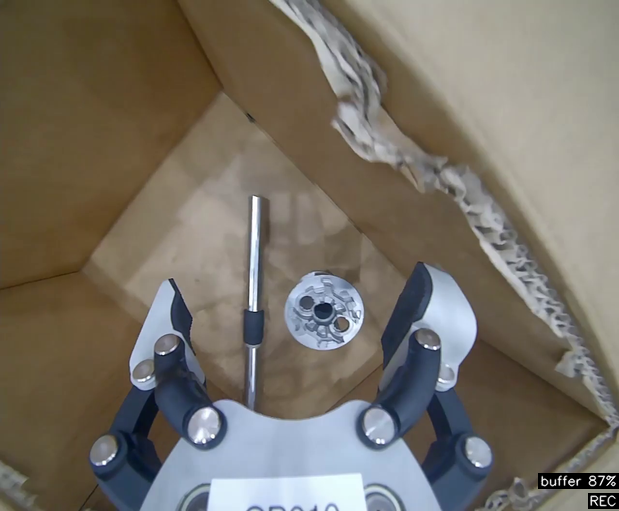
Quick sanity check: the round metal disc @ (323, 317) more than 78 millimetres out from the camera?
Yes.
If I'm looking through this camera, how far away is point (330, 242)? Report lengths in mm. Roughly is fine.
221 millimetres from the camera.
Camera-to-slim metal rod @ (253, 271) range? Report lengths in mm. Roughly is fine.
211 millimetres.
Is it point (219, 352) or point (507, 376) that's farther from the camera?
Point (219, 352) is more distant.
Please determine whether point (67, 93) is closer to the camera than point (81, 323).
Yes.
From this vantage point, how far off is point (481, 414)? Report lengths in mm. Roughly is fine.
About 144 millimetres from the camera.
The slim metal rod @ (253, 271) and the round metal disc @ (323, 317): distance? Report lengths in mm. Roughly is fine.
My estimate is 75 millimetres.
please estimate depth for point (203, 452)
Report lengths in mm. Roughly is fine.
55 millimetres.
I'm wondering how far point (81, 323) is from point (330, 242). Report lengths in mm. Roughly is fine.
I get 221 millimetres.
